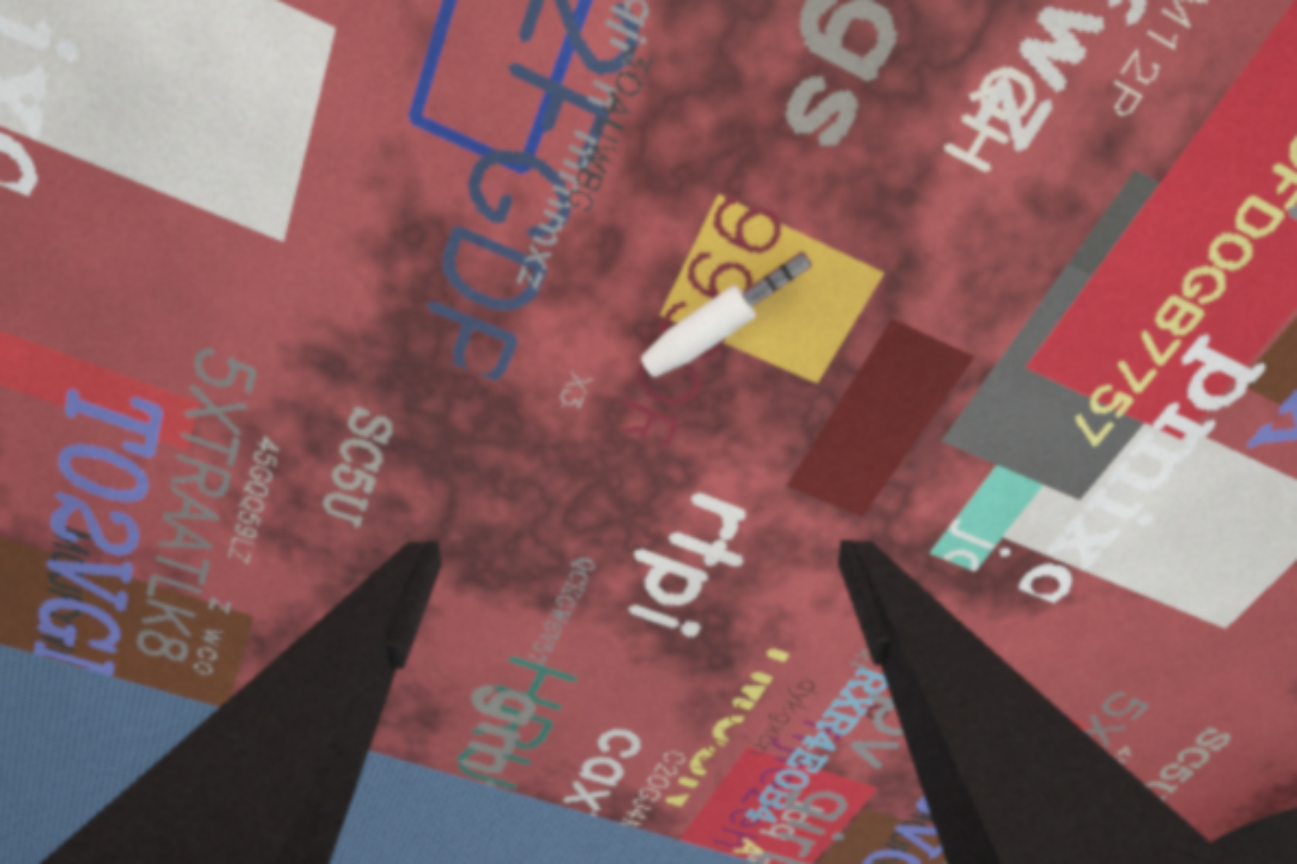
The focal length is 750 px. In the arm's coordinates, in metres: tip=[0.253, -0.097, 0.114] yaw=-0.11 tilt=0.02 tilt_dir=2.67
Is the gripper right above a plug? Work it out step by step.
Plug: pixel (719, 318)
Spot straight below the gripper: (645, 426)
Gap right in the picture ≈ 0.013 m
Gap up in the picture ≈ 0.027 m
Picture right, in the arm's axes = (cos(yaw), sin(yaw)) = (cos(-0.11), sin(-0.11)) = (0.994, -0.110)
Picture up, in the arm's axes = (-sin(yaw), cos(yaw)) = (0.110, 0.994)
Move = gap right × picture right + gap up × picture up = 0.013 × (0.994, -0.110) + 0.027 × (0.110, 0.994) = (0.016, 0.025) m
New position = tip + move = (0.253, -0.097) + (0.016, 0.025) = (0.269, -0.072) m
Distance to move = √(0.016² + 0.025²) = 0.030 m
Lined up (within 0.02 m)? 0.030 ≥ 0.02, so no
